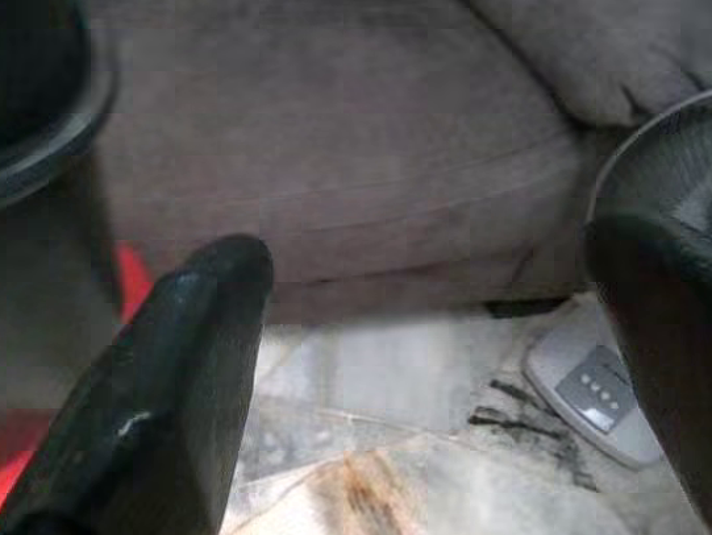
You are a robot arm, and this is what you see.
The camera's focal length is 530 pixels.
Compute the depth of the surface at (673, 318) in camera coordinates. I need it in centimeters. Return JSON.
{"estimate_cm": 7.8}
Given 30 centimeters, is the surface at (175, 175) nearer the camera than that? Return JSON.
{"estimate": false}
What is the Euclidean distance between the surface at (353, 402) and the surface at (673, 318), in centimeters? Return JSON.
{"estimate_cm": 77.8}
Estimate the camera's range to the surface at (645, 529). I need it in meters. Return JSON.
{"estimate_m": 0.761}
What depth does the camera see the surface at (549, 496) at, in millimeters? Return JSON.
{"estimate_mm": 772}
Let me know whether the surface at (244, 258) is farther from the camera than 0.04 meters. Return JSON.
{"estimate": true}
